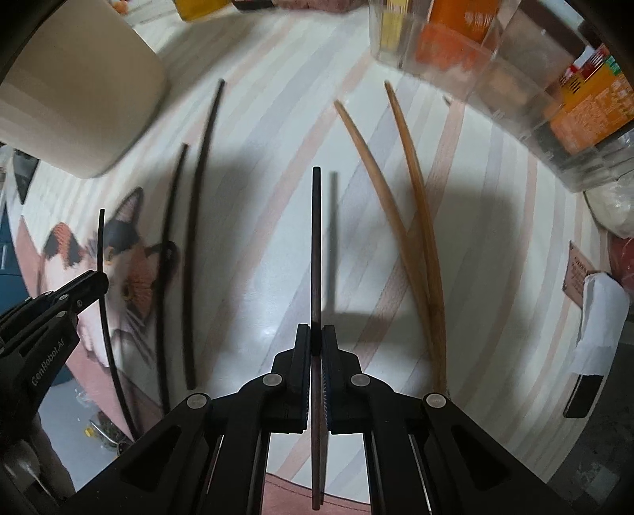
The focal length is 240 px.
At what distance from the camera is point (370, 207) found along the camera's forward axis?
13.4cm

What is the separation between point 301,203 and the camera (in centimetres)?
13.7

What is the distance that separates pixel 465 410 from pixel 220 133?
0.257 meters

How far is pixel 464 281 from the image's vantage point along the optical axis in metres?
0.128

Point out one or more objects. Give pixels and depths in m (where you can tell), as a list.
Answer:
- white folded paper (598, 320)
- dark brown chopstick (315, 245): 0.124 m

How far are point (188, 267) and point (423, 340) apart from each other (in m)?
0.150

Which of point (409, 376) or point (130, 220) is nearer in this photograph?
point (409, 376)

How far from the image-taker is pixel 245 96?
0.145 m

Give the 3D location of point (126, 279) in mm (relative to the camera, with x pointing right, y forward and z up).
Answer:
(-144, 146, -8)

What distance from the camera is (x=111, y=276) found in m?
0.148

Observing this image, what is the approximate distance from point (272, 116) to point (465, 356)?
20.2 centimetres

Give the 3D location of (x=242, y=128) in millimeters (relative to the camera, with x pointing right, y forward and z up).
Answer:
(-51, 144, 98)

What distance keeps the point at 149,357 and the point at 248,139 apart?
171 millimetres

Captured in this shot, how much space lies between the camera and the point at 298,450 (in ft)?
0.424

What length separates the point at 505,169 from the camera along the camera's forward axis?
0.417 feet

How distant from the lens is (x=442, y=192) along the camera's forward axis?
0.131 m
